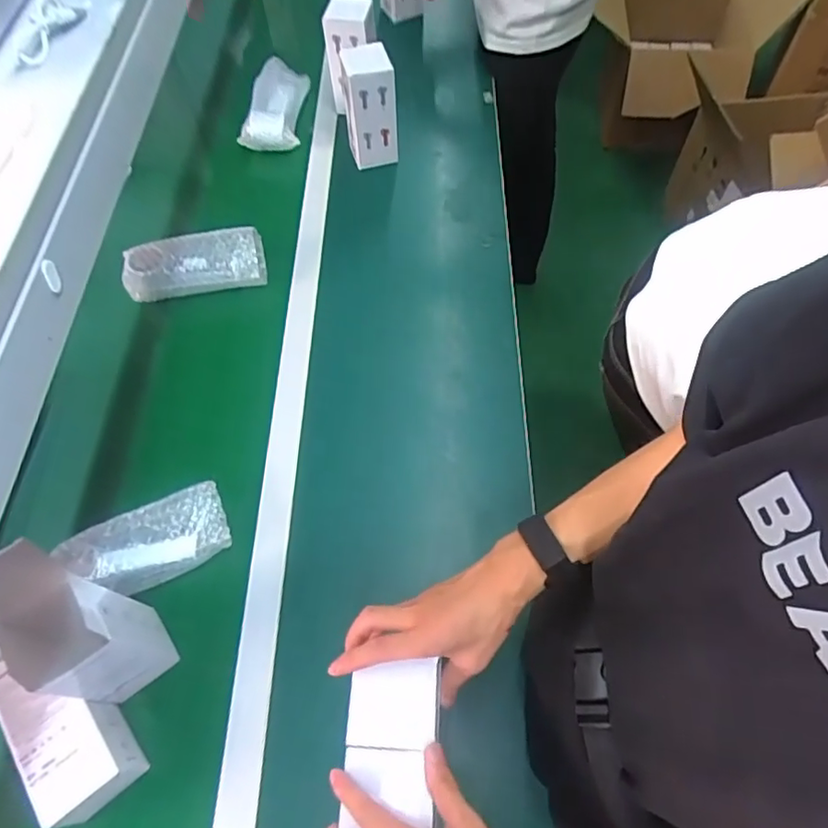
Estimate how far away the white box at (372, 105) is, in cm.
96.3
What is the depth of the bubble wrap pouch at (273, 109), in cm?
104.1
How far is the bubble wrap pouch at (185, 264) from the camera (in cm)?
86.4
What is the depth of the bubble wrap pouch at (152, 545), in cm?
66.2
